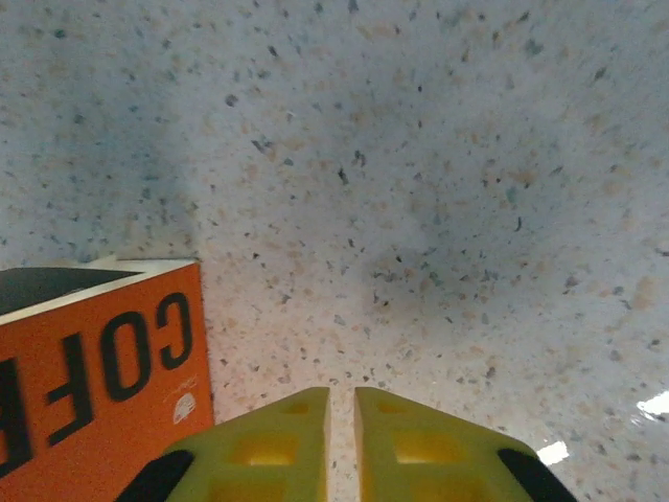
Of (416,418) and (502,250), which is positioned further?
(502,250)

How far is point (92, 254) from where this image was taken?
144 mm

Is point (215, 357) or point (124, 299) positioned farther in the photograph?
point (215, 357)

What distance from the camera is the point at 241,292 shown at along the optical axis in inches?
4.99

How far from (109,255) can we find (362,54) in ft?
0.350

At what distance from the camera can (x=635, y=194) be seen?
8.9 centimetres

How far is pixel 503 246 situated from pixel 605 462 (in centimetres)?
6.1

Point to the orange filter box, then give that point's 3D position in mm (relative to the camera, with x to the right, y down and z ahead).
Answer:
(95,366), at (-56, 26, 94)

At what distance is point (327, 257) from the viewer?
0.115 metres

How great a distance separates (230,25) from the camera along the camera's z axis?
11.1cm

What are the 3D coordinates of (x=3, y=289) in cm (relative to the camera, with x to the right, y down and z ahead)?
(-8.4, 0.9, 10.3)

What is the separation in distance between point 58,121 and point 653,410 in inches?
7.60

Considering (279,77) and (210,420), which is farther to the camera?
(210,420)

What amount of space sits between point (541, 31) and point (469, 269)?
0.056 m

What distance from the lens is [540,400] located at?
0.104 m

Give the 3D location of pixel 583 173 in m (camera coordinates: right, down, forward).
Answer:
(0.056, -0.018, 0.091)

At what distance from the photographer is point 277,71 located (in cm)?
11.0

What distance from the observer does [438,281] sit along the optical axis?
106 mm
